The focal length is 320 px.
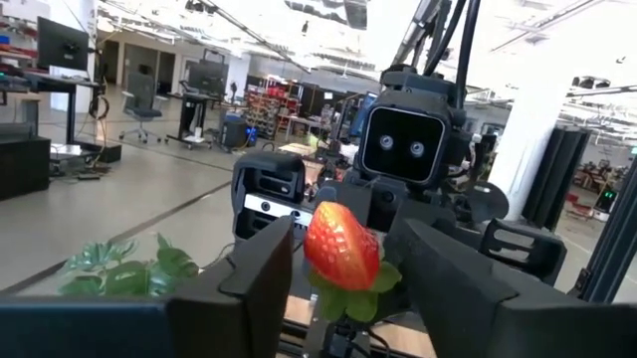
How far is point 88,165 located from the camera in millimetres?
3681

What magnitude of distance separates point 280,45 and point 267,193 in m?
5.534

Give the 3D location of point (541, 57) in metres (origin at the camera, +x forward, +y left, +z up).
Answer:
(4.198, -2.922, 1.643)

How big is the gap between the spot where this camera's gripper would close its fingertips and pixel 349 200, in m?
0.065

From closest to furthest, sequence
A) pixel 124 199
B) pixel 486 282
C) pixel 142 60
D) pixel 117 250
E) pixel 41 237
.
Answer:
pixel 486 282 → pixel 117 250 → pixel 41 237 → pixel 124 199 → pixel 142 60

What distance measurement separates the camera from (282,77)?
17.978ft

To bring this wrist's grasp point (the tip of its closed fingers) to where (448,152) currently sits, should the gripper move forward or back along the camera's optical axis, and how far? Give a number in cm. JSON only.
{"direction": "forward", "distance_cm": 8.3}

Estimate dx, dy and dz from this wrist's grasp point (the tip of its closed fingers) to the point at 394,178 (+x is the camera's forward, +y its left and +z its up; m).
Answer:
(0.088, -0.035, 0.021)

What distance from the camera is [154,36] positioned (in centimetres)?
517.9

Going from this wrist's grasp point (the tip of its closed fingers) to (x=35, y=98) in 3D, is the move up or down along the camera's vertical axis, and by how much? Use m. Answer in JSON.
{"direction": "up", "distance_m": 0.834}

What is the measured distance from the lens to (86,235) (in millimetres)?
2453

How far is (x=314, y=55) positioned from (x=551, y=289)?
18.257 ft

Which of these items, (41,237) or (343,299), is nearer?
(343,299)

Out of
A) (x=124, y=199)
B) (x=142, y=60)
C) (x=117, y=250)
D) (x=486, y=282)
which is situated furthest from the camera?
(x=142, y=60)

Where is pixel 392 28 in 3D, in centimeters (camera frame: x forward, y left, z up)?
(467.5, -105.4, 224.0)

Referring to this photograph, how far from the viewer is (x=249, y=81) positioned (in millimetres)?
5514

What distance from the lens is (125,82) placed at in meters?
5.092

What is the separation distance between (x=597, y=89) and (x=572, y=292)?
5.350 meters

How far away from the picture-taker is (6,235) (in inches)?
88.65

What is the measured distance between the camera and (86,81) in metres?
3.621

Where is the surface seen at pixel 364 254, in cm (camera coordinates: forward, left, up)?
(10.5, -1.5, -2.4)

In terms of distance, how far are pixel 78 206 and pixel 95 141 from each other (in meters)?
1.532

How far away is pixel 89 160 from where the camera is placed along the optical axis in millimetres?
3712

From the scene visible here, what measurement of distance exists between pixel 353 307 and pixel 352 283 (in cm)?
1.2

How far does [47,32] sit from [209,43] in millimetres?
2450

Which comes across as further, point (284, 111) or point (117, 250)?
point (284, 111)

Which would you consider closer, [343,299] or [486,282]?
[486,282]
